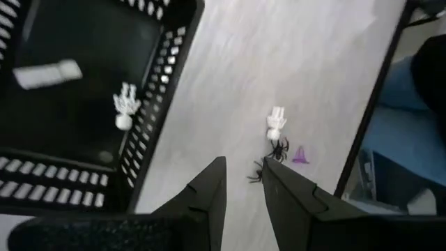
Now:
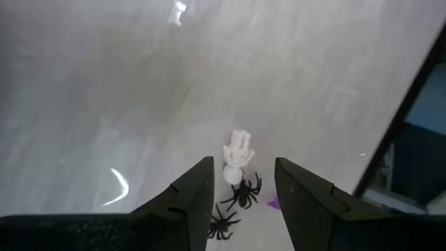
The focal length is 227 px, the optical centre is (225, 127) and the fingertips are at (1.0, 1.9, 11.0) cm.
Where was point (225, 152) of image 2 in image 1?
[269, 120]
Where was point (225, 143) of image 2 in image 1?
[268, 115]
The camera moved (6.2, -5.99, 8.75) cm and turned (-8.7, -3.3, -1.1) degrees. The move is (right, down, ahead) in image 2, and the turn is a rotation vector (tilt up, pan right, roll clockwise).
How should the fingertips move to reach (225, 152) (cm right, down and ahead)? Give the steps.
Match in image 1: (269, 120)
Lens distortion: small
Without the rotation = (269, 120) rotated by (8.7, 3.3, 1.1) degrees = (284, 86)
Disparity in y = 86 − 152 = -66 px
Pixels from centre = 86 − 127 = -41 px
Depth = (focal length × move down − pixels from centre × move ahead) ÷ disparity = (227 × (-5.99) − (-41) × 8.75) ÷ (-66) = (-1359.73 − (-358.75)) ÷ (-66) = -1000.98 ÷ (-66) = 15.2 cm
Right of the camera = (x − centre x) × depth ÷ focal length = (225 − 225) × 15.2 ÷ 227 = 0.0 cm
Down from the camera = (y − centre y) × depth ÷ focal length = (152 − 127) × 15.2 ÷ 227 = 1.7 cm
From the fingertips = (right, down, depth) − fingertips = (0.0, 1.7, 15.2) − (1.0, 1.9, 11.0) = (-1.0, -0.2, 4.2) cm
Between the fingers? no
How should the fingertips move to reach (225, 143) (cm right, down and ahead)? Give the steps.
Match in image 1: (268, 115)
Lens distortion: small
Without the rotation = (268, 115) rotated by (8.7, 3.3, 1.1) degrees = (283, 80)
Disparity in y = 80 − 143 = -63 px
Pixels from centre = 80 − 127 = -47 px
Depth = (focal length × move down − pixels from centre × move ahead) ÷ disparity = (227 × (-5.99) − (-47) × 8.75) ÷ (-63) = (-1359.73 − (-411.25)) ÷ (-63) = -948.48 ÷ (-63) = 15.1 cm
Right of the camera = (x − centre x) × depth ÷ focal length = (225 − 225) × 15.1 ÷ 227 = 0.0 cm
Down from the camera = (y − centre y) × depth ÷ focal length = (143 − 127) × 15.1 ÷ 227 = 1.1 cm
From the fingertips = (right, down, depth) − fingertips = (0.0, 1.1, 15.1) − (1.0, 1.9, 11.0) = (-1.0, -0.8, 4.1) cm
Between the fingers? no
